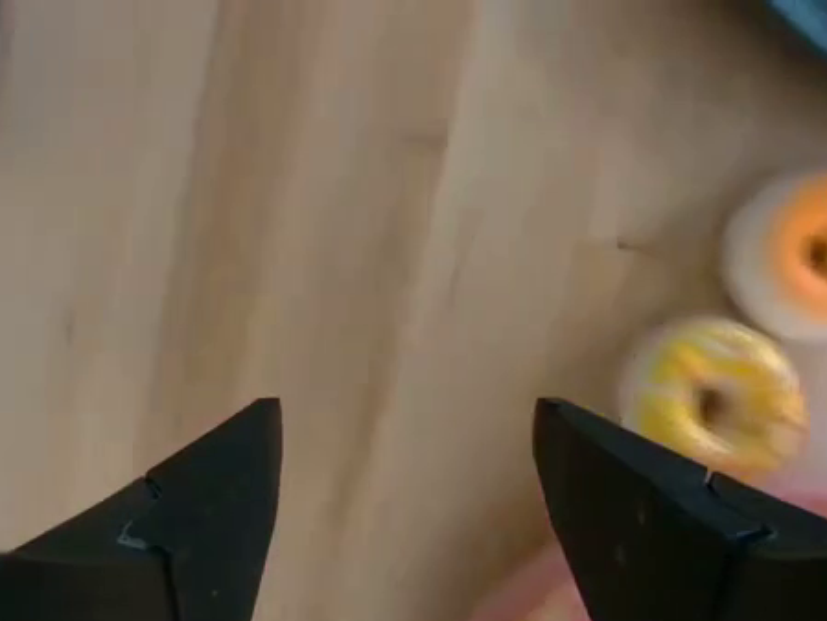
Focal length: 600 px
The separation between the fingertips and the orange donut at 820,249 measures 131 mm.
